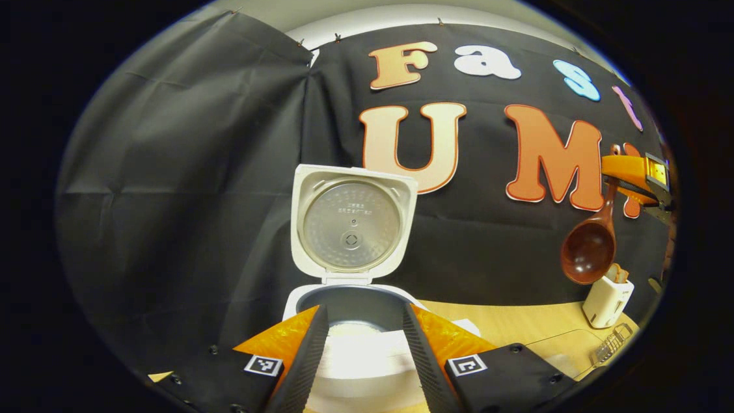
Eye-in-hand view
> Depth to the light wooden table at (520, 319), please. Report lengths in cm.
44.2
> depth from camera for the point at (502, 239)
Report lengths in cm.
50.0
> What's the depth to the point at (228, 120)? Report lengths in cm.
51.8
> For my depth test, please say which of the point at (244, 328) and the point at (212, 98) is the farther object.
point at (244, 328)
